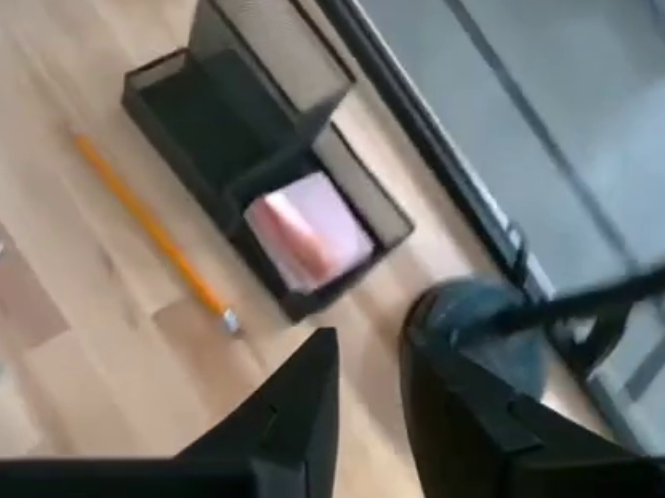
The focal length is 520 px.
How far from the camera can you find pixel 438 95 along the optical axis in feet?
5.777

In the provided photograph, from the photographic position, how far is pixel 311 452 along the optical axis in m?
0.061

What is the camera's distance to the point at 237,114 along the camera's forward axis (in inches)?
14.55

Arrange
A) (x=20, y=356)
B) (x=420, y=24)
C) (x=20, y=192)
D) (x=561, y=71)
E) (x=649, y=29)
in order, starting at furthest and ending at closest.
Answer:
(x=649, y=29) → (x=561, y=71) → (x=420, y=24) → (x=20, y=192) → (x=20, y=356)

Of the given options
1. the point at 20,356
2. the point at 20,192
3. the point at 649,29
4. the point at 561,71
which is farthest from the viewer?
the point at 649,29

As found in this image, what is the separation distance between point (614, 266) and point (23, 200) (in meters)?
2.009

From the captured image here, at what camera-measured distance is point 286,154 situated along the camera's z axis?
0.373 m

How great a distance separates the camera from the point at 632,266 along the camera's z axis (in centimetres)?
195.6

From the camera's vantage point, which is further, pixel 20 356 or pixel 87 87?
pixel 87 87

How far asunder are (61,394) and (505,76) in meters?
1.972

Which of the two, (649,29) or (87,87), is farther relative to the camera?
(649,29)

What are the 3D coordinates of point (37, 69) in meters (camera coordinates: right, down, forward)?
(-0.204, -0.124, 0.357)

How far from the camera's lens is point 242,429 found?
6.3cm

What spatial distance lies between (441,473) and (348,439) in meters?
0.313

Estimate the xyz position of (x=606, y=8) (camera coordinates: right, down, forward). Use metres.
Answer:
(1.246, -1.093, 2.371)

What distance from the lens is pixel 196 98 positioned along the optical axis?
1.214 ft

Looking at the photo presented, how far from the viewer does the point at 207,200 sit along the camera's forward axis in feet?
1.187

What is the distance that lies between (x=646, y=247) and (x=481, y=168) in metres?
0.821

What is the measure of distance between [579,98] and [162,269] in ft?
7.118

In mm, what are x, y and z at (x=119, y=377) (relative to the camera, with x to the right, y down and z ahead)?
(-134, 81, 323)

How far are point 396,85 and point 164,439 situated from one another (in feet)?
1.139

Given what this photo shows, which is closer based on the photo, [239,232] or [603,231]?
[239,232]

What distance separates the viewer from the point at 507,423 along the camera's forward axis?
65mm
